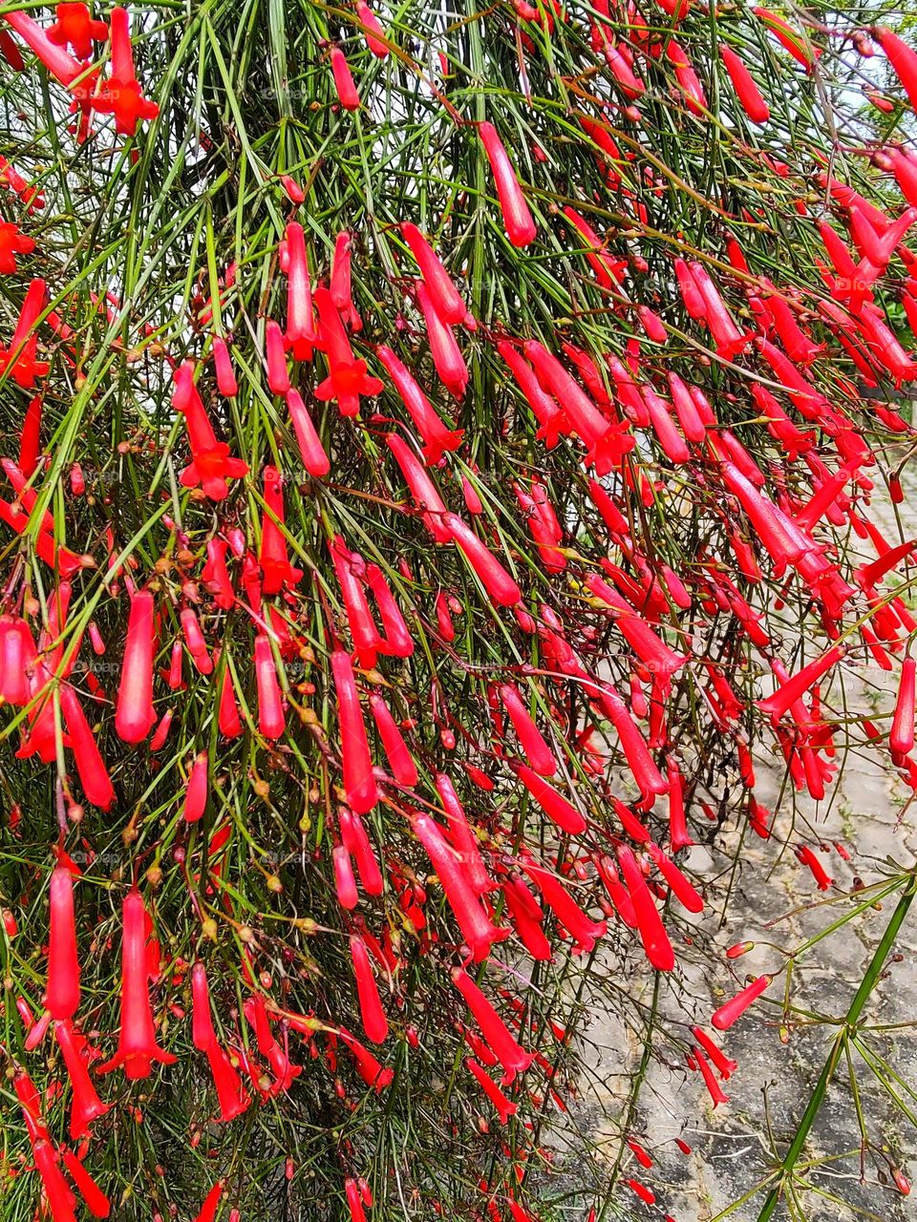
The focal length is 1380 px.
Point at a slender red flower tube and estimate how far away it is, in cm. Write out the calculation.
Position in the image: (136, 998)
Opposite edges: (134, 887), (136, 1078)
Span in the image = √((136 - 134)² + (1078 - 887)²) = 191 px
True span ≈ 2.7 cm
Distance from the camera = focal length × true span / span in the image = 1380 × 2.7 / 191 = 19.5 cm
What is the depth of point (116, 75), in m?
0.194
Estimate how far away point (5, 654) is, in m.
0.193
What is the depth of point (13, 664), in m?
0.193
